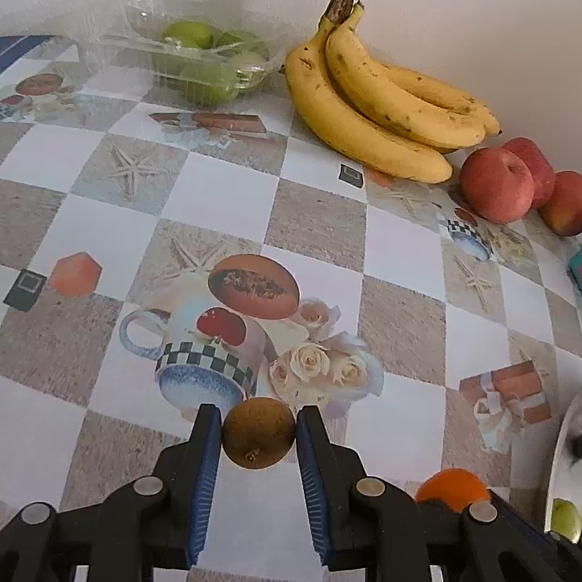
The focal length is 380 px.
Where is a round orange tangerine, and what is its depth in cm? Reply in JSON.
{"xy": [460, 488], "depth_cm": 12.5}
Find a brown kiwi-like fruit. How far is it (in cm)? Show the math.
Pixel: (259, 427)
Edges: (258, 397), (258, 469)
Span in the image = 469 - 397 = 72 px
Actual span ≈ 2.4 cm
Distance from the camera = focal length × actual span / span in the image = 380 × 2.4 / 72 = 12.7 cm
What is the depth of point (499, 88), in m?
0.293
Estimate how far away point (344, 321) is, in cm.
21.7
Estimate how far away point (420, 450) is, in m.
0.192
